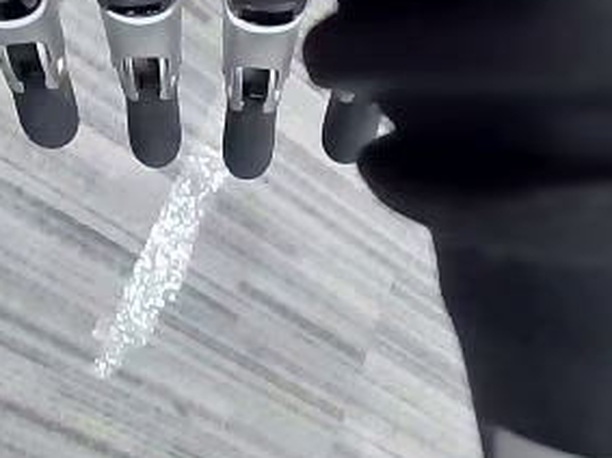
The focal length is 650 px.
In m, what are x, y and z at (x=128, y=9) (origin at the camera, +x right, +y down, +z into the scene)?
(-0.036, -0.045, 0.131)

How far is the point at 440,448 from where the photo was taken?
764 millimetres

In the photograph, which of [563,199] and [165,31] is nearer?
[563,199]

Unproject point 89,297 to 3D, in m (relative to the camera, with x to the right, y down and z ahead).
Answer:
(-0.192, 0.064, 0.570)

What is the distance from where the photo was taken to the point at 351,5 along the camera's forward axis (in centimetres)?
6.8

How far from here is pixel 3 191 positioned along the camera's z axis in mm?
536

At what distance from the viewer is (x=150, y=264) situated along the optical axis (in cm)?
60.6

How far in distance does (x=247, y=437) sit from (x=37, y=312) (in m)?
0.241

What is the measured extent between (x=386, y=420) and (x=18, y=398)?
0.393 m

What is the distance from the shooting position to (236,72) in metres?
0.160

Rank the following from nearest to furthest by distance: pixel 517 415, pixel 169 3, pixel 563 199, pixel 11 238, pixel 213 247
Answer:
pixel 563 199 → pixel 517 415 → pixel 169 3 → pixel 11 238 → pixel 213 247

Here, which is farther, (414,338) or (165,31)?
(414,338)

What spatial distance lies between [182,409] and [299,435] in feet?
0.436

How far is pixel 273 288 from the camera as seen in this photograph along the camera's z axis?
0.674 meters

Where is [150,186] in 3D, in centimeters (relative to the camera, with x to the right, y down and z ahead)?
(-14.6, -3.8, 61.3)

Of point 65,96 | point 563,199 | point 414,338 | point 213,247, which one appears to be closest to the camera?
point 563,199

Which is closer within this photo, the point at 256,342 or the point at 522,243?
the point at 522,243

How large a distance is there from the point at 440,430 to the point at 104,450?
1.282ft

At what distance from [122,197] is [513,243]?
0.562 m

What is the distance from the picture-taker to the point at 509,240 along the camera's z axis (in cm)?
6.8

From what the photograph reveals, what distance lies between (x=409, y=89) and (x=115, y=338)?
556 millimetres

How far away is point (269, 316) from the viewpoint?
66.7 centimetres

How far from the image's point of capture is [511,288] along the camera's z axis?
7.7 centimetres
